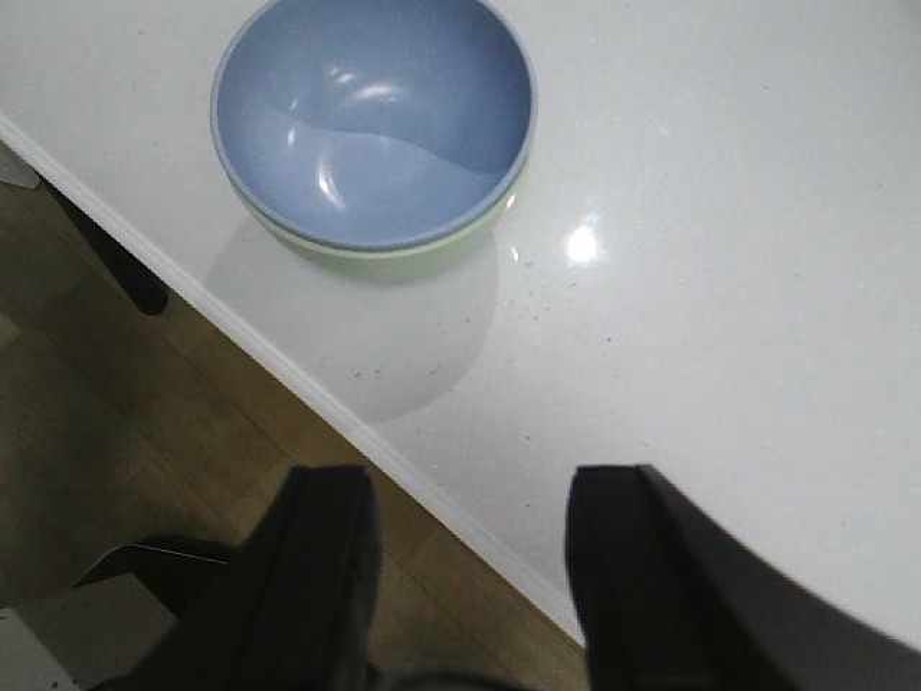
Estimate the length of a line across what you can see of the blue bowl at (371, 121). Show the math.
Real size ≈ 13.3 cm
Edge pixels: (212, 126), (533, 126)
Apparent size = 533 − 212 = 321 px
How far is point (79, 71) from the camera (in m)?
0.405
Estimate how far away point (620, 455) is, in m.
0.308
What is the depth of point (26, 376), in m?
1.164
